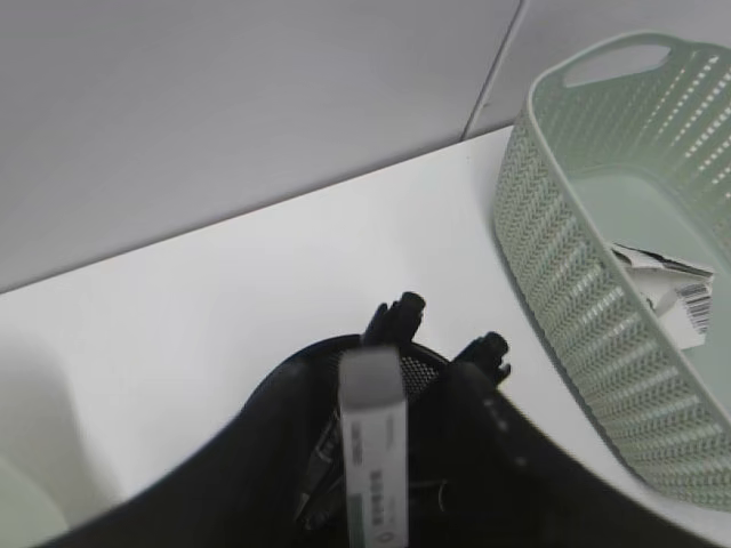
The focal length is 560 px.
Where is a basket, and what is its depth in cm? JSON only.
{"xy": [620, 159], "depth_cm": 35.4}
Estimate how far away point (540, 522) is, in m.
0.065
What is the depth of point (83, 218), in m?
0.252
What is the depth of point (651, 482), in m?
0.255
